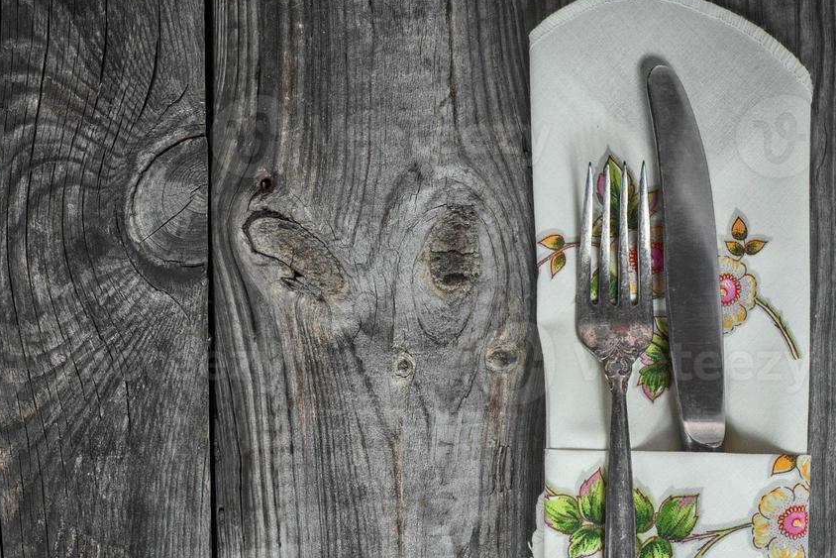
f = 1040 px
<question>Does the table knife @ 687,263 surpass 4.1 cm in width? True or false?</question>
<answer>false</answer>
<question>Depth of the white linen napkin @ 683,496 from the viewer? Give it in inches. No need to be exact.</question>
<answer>Close to 14 in.</answer>
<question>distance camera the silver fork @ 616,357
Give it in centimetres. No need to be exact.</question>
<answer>Looks like 34 cm.</answer>
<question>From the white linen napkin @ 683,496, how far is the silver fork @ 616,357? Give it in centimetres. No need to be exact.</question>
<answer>Estimated: 5 cm.</answer>
